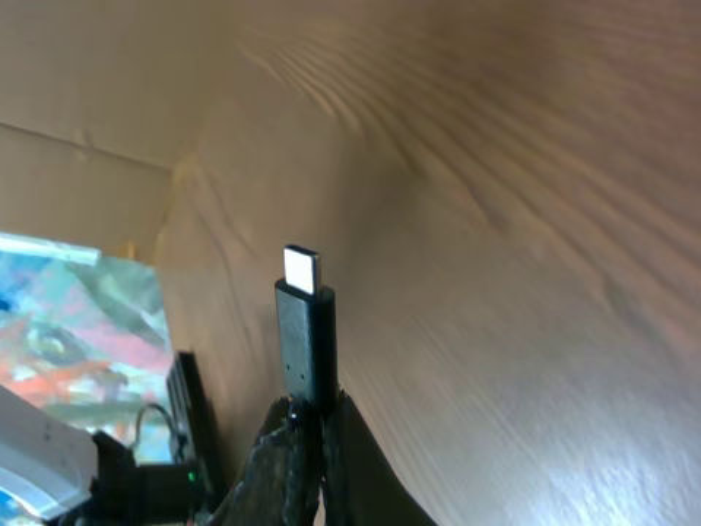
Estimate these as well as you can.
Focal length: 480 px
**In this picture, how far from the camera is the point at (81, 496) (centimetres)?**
39.3 cm, roughly.

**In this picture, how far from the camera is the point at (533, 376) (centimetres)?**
25.3 cm, roughly.

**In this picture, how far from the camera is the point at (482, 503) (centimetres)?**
26.3 cm, roughly.

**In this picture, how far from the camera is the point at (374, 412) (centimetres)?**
34.1 cm, roughly.

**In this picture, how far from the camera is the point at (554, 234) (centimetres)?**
25.9 cm, roughly.

